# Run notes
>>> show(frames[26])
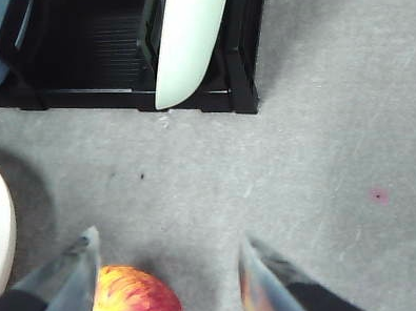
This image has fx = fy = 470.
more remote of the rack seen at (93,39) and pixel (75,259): the rack seen at (93,39)
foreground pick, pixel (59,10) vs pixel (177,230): pixel (177,230)
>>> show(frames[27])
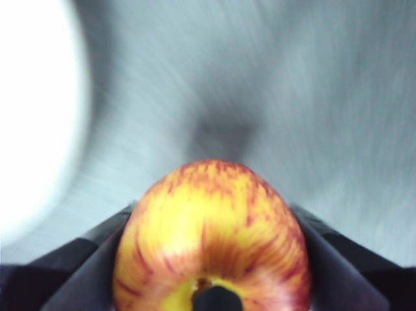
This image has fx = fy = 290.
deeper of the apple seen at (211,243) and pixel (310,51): pixel (310,51)
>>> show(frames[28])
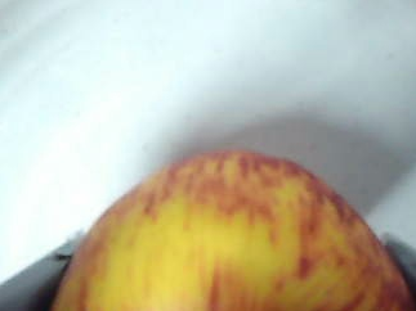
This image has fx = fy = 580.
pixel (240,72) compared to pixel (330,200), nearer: pixel (330,200)
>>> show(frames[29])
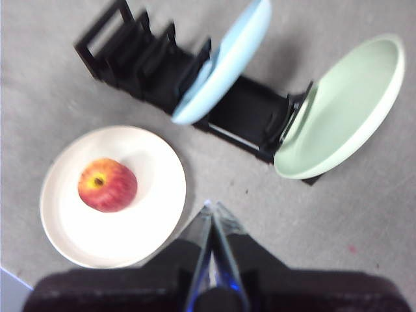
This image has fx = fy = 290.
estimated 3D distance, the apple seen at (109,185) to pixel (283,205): 9.5 inches
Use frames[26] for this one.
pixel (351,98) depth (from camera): 13.2 inches
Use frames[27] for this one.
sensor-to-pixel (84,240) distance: 3.7 inches
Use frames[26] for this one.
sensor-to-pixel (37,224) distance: 13.9 inches
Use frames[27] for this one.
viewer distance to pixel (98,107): 6.5 inches
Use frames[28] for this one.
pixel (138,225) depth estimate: 3.5 inches
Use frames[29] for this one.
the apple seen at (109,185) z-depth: 14.4 inches
